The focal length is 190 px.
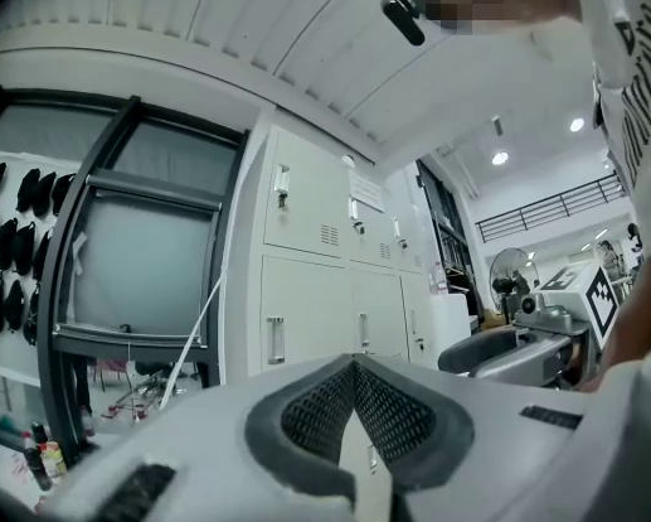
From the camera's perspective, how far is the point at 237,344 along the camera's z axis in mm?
460

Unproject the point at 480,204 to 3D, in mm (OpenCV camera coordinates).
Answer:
(5067, -1901, 4906)

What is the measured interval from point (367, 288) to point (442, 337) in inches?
23.65

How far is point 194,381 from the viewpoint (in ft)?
2.74

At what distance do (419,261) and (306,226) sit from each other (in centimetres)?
69.3

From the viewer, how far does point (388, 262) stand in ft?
2.50

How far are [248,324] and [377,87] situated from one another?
184.0 cm

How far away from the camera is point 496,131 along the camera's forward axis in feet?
9.61

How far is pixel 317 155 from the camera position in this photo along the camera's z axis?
2.207ft

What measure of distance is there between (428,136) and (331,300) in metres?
1.69

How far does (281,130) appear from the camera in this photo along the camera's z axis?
0.60 m

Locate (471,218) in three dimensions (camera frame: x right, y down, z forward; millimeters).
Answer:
(4491, -1342, 4777)

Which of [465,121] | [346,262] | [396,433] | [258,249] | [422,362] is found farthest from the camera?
[465,121]

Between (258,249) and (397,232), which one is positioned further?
(397,232)

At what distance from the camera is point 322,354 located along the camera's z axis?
18.88 inches

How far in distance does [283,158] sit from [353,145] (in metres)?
1.34

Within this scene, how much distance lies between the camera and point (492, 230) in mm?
4584

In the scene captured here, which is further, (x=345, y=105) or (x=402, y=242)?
(x=345, y=105)

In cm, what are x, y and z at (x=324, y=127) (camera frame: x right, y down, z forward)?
(-3.6, -112.3, 141.7)

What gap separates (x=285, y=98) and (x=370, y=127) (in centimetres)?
86.6

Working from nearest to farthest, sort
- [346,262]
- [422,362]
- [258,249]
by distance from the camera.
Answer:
[258,249]
[346,262]
[422,362]

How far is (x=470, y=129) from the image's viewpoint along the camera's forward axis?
1144mm
